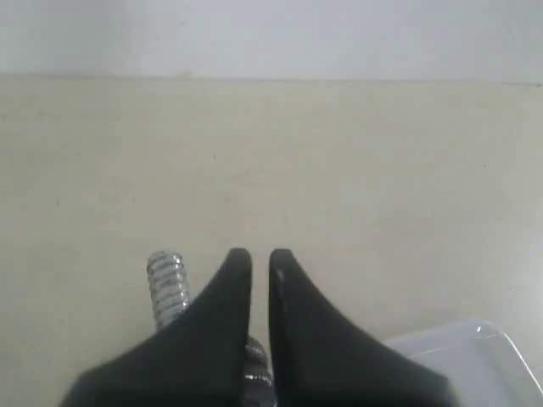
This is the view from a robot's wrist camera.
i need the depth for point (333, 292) about 13.9 inches
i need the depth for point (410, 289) about 14.8 inches
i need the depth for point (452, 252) about 16.4 inches
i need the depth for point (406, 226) about 16.7 inches
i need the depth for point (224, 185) about 15.8 inches
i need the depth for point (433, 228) about 17.0 inches
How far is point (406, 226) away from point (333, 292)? about 4.8 inches
